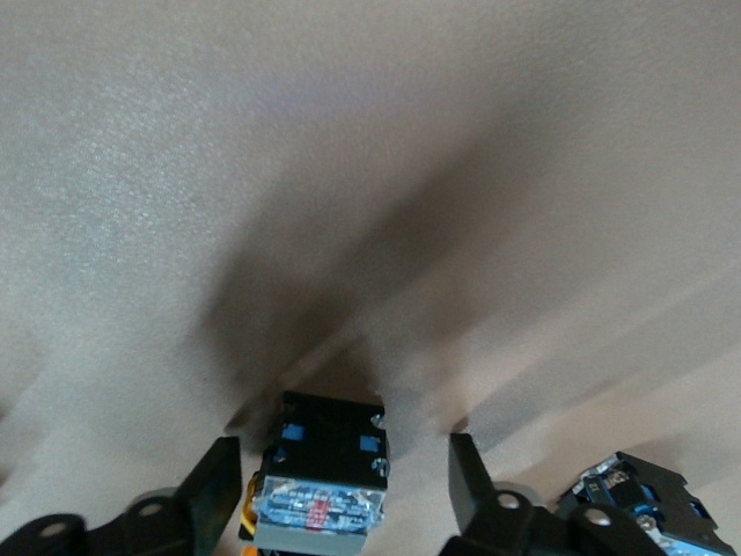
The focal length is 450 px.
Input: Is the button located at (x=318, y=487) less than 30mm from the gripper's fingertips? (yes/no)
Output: No.
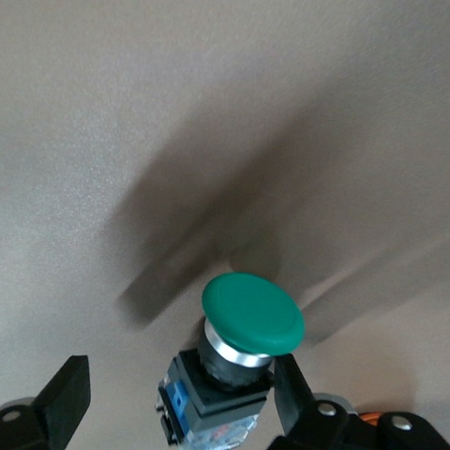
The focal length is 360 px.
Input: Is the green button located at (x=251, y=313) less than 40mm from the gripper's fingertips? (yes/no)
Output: No.
